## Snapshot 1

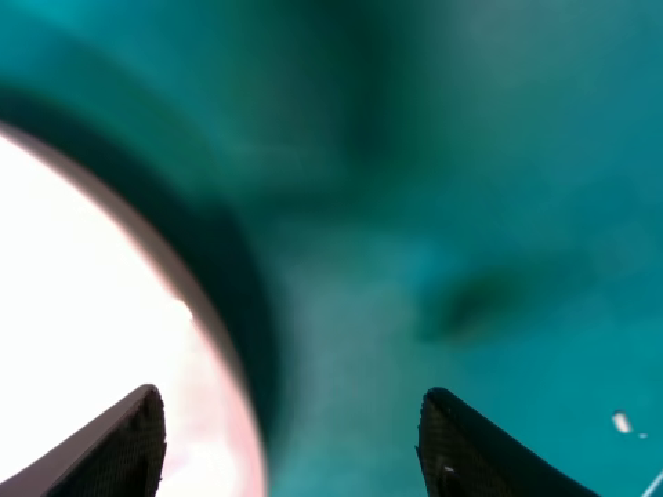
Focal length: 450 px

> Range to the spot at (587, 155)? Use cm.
9.4 centimetres
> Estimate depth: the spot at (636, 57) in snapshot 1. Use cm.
8.8 centimetres
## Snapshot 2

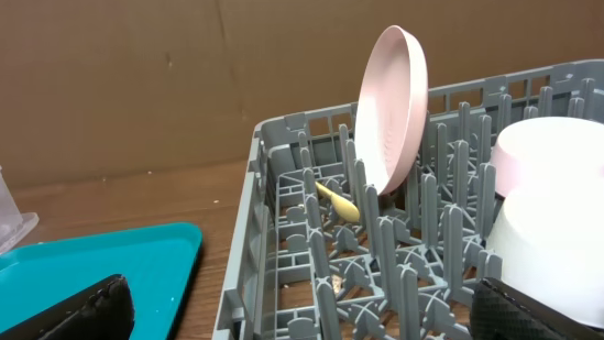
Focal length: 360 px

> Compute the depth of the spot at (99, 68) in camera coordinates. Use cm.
59.3 centimetres
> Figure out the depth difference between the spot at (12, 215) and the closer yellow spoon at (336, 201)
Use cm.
18.6 centimetres
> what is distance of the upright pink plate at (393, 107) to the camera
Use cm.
41.3 centimetres
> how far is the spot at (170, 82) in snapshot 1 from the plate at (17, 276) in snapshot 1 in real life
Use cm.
6.4 centimetres
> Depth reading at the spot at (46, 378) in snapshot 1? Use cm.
12.0 centimetres
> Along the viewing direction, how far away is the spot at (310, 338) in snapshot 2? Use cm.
27.9 centimetres
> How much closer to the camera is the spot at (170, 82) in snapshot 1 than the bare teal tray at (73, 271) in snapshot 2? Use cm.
33.9 centimetres
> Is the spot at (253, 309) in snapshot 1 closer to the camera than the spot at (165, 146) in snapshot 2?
yes
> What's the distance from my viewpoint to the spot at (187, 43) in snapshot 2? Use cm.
56.3 centimetres
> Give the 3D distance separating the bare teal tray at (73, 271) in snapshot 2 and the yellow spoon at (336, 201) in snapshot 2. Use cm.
33.6 centimetres
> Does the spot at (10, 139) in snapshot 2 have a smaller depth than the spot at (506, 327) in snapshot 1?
no
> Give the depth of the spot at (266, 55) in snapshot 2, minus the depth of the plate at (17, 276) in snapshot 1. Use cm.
45.8 centimetres
